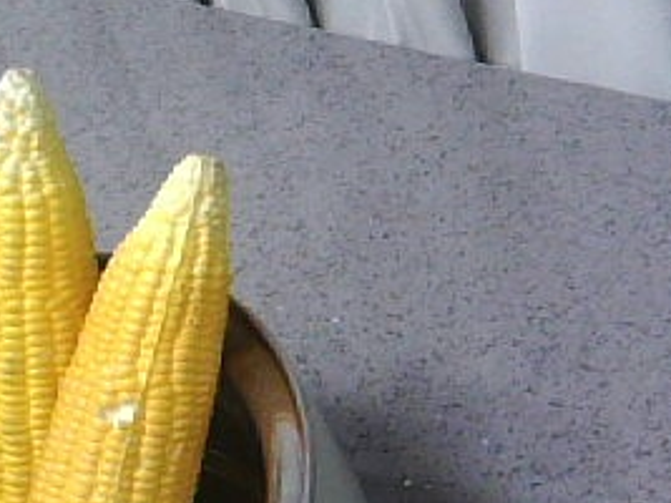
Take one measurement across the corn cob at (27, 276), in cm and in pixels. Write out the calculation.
Real span: about 13.9 cm
Opposite edges: (27, 71), (27, 499)
Span in pixels = 499 - 71 = 428 px
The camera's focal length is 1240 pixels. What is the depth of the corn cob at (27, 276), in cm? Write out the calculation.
Distance = focal length * real span / span in pixels = 1240 * 13.9 / 428 = 40.3 cm
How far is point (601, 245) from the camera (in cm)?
59.8
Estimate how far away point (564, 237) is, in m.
0.606
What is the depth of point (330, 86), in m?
0.721
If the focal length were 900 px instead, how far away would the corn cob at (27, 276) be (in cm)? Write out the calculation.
Distance = focal length * real span / span in pixels = 900 * 13.9 / 428 = 29.2 cm
